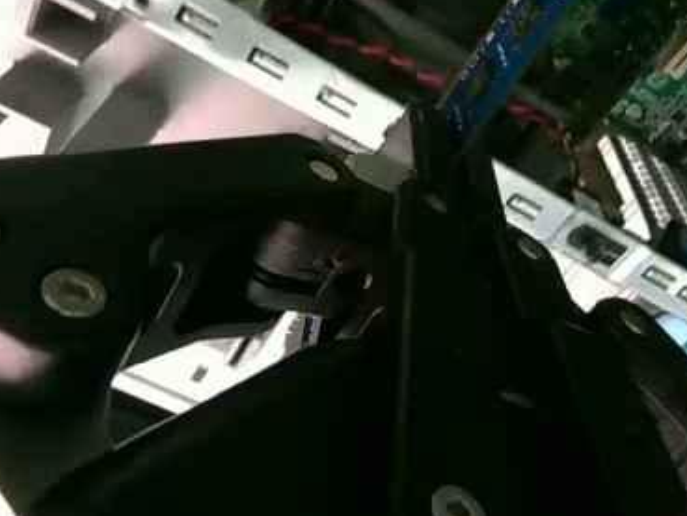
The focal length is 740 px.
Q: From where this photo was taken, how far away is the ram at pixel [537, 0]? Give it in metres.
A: 0.142
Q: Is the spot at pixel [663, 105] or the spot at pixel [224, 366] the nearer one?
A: spot at pixel [663, 105]
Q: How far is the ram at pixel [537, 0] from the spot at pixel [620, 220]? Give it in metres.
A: 0.145
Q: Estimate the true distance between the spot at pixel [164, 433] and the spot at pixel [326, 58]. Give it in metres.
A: 0.162
